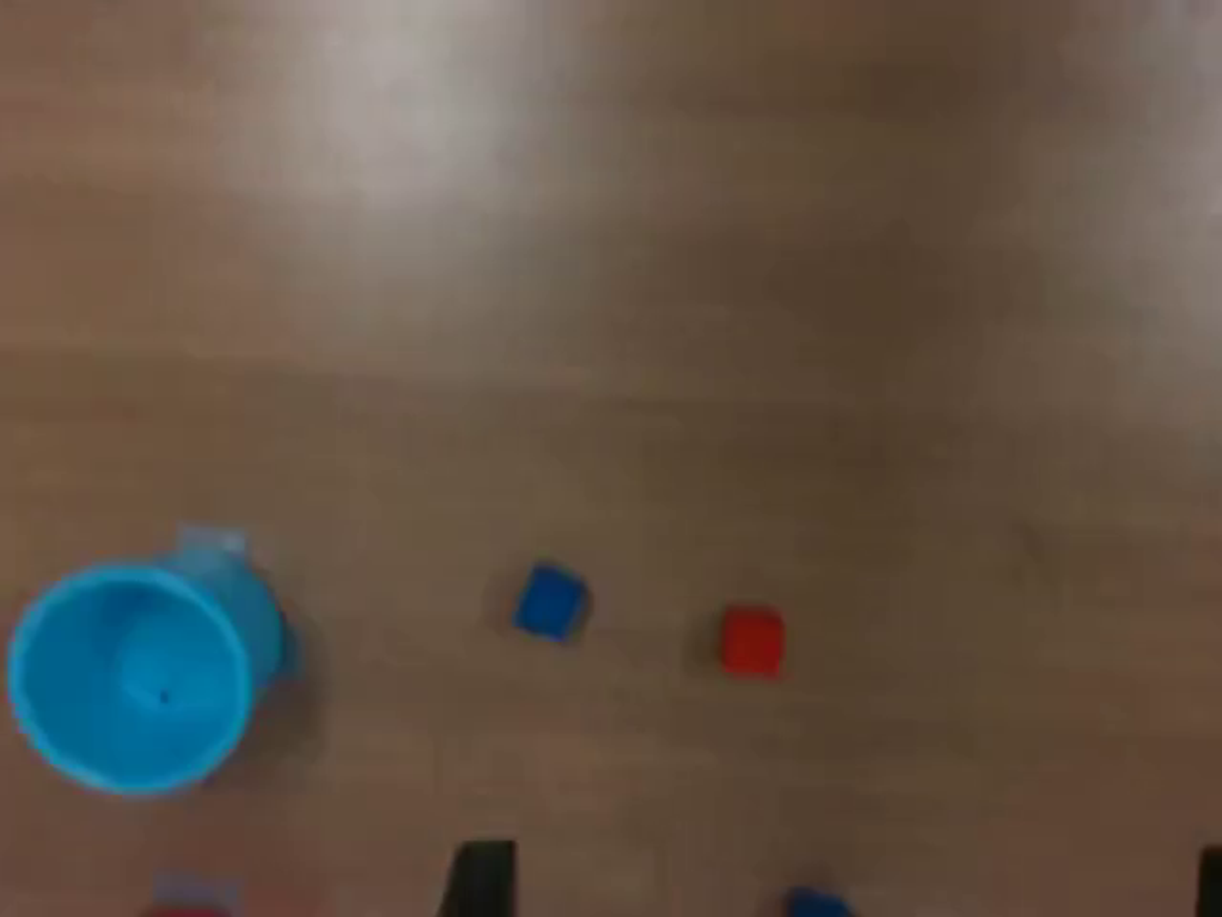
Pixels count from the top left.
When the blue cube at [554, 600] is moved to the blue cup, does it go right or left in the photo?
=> Left.
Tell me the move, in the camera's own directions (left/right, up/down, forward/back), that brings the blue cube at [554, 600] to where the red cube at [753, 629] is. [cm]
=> Right 8.9 centimeters / down 1.3 centimeters / forward 0.1 centimeters.
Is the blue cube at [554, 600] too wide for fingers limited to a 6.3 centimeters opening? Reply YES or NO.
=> NO.
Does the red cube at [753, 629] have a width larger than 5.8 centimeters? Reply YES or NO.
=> NO.
